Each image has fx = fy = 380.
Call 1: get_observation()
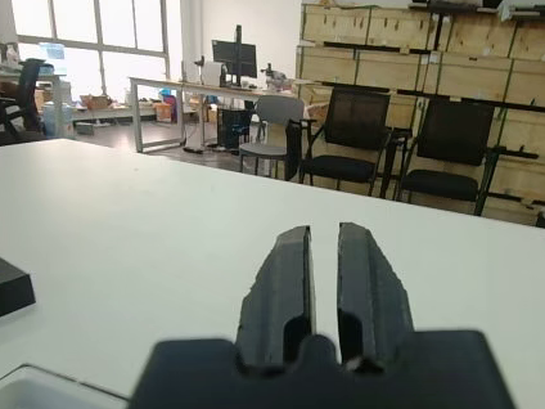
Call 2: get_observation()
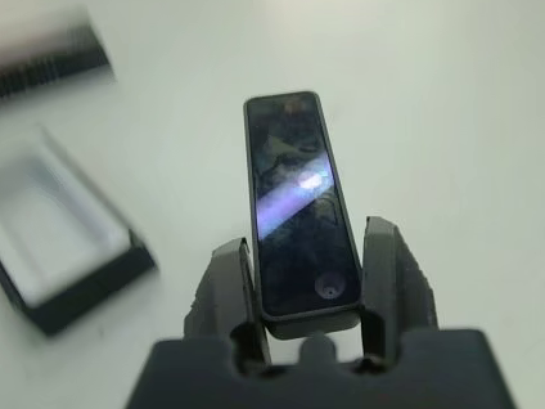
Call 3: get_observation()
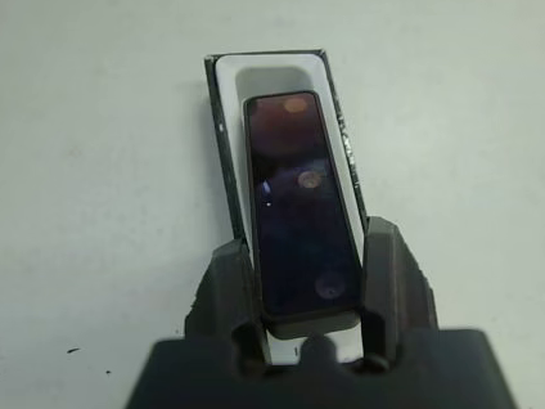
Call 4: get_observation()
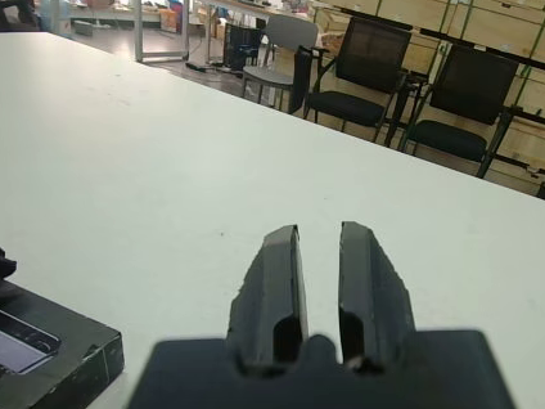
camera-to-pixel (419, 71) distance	2.8 meters
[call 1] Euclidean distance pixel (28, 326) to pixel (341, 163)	2.5 meters
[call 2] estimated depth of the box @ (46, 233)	0.2 meters
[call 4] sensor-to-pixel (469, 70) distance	2.4 meters
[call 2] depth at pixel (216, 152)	0.2 meters
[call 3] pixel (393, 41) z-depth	0.2 meters
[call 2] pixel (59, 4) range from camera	0.4 meters
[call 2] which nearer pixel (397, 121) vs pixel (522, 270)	pixel (522, 270)
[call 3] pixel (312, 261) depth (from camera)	0.1 meters
